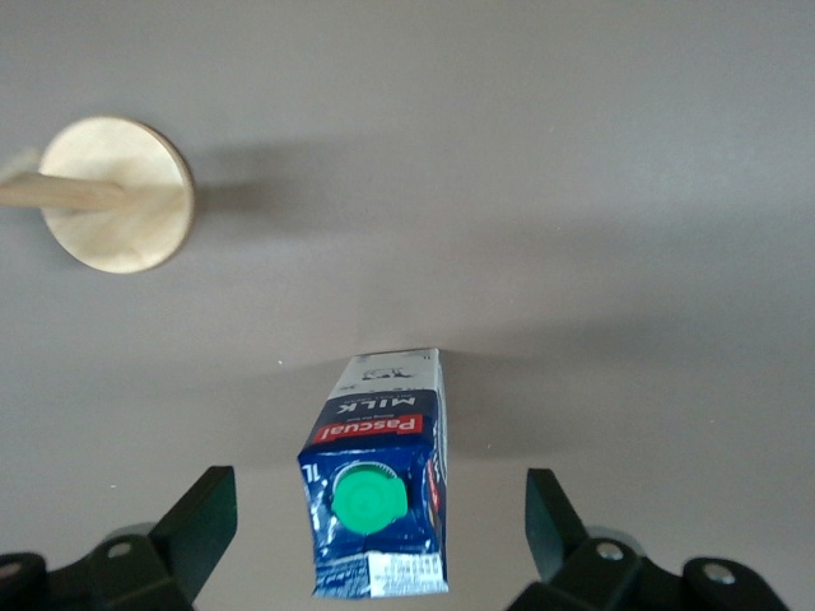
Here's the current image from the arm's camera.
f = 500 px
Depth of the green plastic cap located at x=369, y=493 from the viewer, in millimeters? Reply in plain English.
The green plastic cap located at x=369, y=493 lies at roughly 234 mm from the camera.

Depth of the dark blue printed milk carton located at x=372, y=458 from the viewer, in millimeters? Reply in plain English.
The dark blue printed milk carton located at x=372, y=458 lies at roughly 238 mm from the camera.

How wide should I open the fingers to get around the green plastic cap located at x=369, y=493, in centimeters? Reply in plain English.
The true width of the green plastic cap located at x=369, y=493 is 3.5 cm.

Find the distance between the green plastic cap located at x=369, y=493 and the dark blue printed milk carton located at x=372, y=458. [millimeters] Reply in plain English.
distance from the green plastic cap located at x=369, y=493 to the dark blue printed milk carton located at x=372, y=458 is roughly 16 mm

